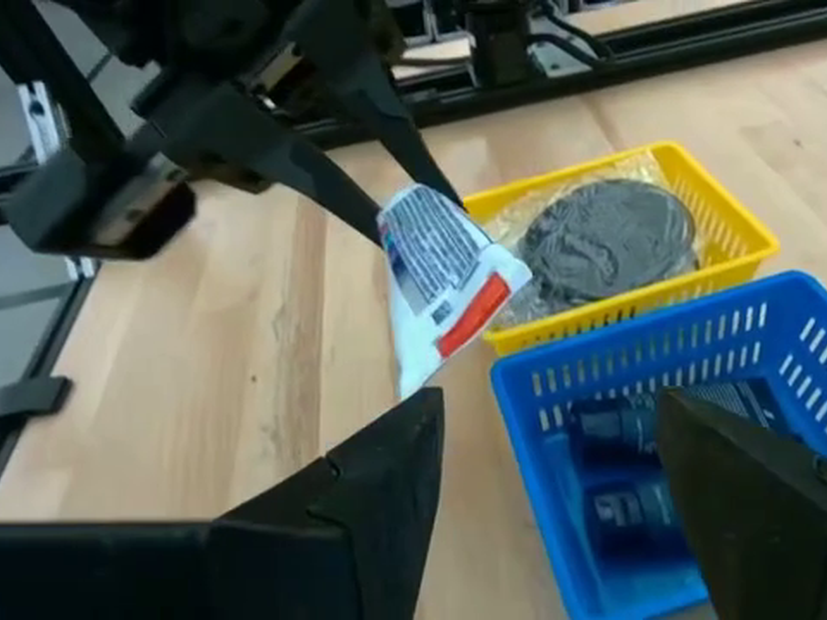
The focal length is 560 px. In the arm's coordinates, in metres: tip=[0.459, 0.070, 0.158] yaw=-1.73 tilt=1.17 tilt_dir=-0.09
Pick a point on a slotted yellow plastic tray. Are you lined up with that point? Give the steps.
Slotted yellow plastic tray: at (724, 217)
Going straight down, the gripper lands at: (581, 593)
Offset right in the image ≈ 0.096 m
Offset up in the image ≈ 0.184 m
Image right, in the arm's axes = (cos(yaw), sin(yaw)) = (cos(-1.73), sin(-1.73)) = (-0.159, -0.987)
Image up, in the arm's axes = (-sin(yaw), cos(yaw)) = (0.987, -0.159)
Move = offset right * image right + offset up * image up = 0.096 * (-0.159, -0.987) + 0.184 * (0.987, -0.159) = (0.166, -0.124) m
New position = tip + move = (0.459, 0.070) + (0.166, -0.124) = (0.625, -0.054) m
Length of the move = sqrt(0.166^2 + (-0.124)^2) = 0.207 m
Lined up (within 0.02 m)? 0.207 >= 0.02, so no
